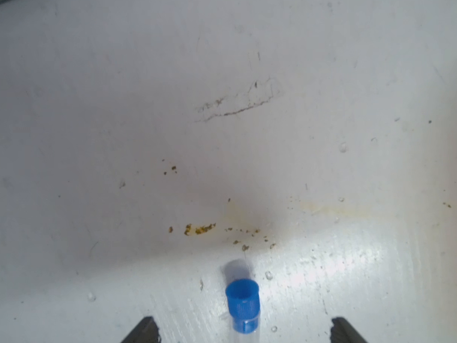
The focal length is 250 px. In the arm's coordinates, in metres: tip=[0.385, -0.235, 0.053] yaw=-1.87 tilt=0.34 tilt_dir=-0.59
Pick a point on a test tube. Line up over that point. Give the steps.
Test tube: pixel (241, 291)
Spot straight below the gripper: (219, 273)
Error right in the image ≈ 0.010 m
Error up in the image ≈ -0.006 m
Image right, in the arm's axes = (cos(yaw), sin(yaw)) = (cos(-1.87), sin(-1.87)) = (-0.295, -0.956)
Image up, in the arm's axes = (-sin(yaw), cos(yaw)) = (0.956, -0.295)
Move = error right · image right + error up · image up = 0.010 · (-0.295, -0.956) + (-0.006) · (0.956, -0.295) = (-0.009, -0.008) m
Target = tip + move = (0.385, -0.235) + (-0.009, -0.008) = (0.376, -0.243) m
Distance to move = √((-0.009)² + (-0.008)²) = 0.012 m
Lined up to begin with (within 0.02 m)? 0.012 < 0.02, so yes
